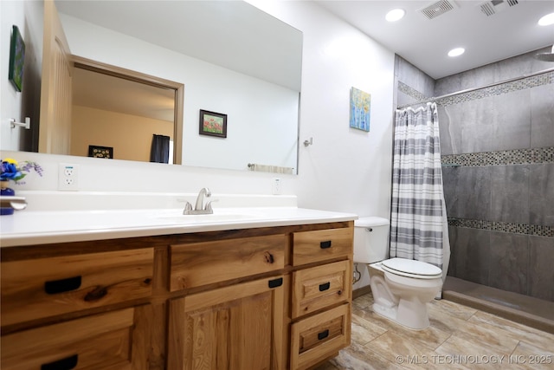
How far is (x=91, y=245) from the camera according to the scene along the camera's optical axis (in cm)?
72

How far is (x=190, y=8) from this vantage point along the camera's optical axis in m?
1.45

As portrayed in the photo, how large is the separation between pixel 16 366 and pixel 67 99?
105 cm

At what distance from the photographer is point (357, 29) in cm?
229

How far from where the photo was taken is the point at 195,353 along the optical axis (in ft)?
2.95

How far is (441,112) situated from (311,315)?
114 inches

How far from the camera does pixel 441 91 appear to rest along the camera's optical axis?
3.21 metres

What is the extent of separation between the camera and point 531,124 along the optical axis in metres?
2.42

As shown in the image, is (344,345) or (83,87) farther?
(344,345)

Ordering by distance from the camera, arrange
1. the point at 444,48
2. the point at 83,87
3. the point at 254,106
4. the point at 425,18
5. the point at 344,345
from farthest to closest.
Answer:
the point at 444,48 → the point at 425,18 → the point at 254,106 → the point at 344,345 → the point at 83,87

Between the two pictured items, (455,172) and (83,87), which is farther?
(455,172)

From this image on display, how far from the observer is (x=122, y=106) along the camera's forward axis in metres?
1.26

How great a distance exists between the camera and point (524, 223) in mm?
2416

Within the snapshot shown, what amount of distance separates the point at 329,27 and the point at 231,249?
197 centimetres

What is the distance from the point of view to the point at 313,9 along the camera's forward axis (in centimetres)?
197

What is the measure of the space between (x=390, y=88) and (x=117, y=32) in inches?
94.0

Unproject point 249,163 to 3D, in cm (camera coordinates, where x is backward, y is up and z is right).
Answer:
(-169, 14, -18)

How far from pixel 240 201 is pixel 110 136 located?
2.49 feet

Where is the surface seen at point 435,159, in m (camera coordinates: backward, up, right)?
(-2.31, 0.24, 1.44)

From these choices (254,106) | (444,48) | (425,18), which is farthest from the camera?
(444,48)

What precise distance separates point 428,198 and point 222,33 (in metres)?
2.13

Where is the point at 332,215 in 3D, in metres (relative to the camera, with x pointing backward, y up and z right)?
(-1.40, -0.17, 0.31)

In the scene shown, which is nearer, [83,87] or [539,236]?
[83,87]
